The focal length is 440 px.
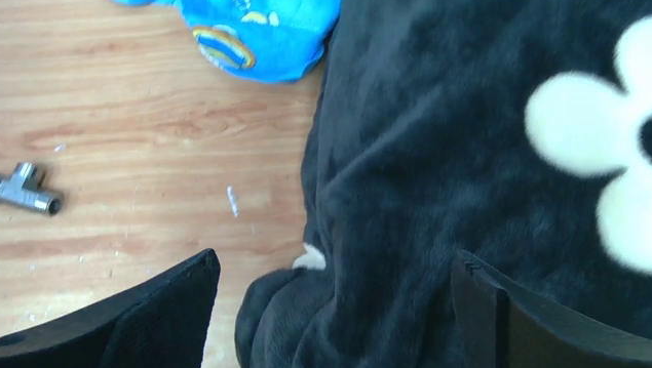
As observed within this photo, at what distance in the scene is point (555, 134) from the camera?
18.5cm

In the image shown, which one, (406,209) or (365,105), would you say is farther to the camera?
(365,105)

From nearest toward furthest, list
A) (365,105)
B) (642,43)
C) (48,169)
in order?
(642,43)
(365,105)
(48,169)

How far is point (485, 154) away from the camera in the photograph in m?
0.194

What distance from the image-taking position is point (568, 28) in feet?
0.628

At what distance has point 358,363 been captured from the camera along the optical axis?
0.669 feet

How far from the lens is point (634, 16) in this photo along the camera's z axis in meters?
0.186

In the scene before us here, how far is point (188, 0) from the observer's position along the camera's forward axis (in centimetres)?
36.0

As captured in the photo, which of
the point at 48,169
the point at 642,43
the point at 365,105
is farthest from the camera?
the point at 48,169

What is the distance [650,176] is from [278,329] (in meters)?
0.203

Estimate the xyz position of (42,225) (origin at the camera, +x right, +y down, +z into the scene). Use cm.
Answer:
(-23.8, 3.5, 38.3)

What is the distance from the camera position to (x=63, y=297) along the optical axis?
0.371 m

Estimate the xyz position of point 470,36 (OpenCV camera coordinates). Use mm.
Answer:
(68, -69, 206)

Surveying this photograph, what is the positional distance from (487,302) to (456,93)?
0.121 meters

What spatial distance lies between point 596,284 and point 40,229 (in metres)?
0.408

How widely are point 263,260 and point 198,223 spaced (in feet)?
0.209

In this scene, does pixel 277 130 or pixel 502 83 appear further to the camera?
pixel 277 130

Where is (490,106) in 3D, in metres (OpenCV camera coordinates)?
(0.074, -0.035, 0.196)

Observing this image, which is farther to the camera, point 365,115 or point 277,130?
point 277,130

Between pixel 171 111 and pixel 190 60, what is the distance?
4.9 cm

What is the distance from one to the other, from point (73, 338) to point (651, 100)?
0.217 metres

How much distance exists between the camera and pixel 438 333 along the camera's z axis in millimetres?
187

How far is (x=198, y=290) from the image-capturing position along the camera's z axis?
132 mm
